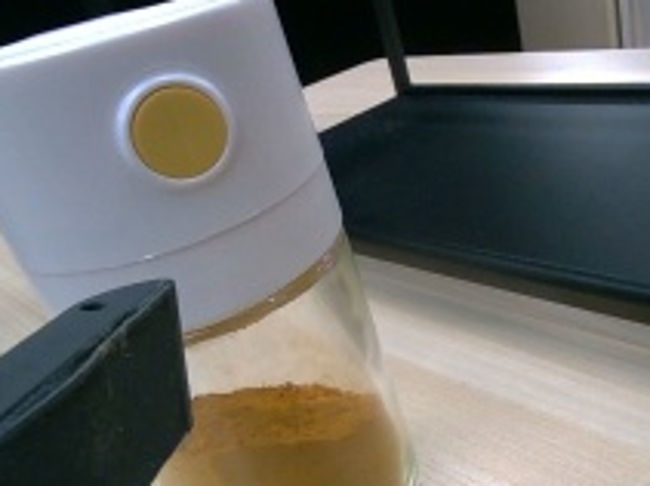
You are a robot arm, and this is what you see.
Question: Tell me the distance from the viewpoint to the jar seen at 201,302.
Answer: Maybe 7.8 cm.

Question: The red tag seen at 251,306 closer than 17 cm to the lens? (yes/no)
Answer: This image doesn't seem to have a red tag in it.

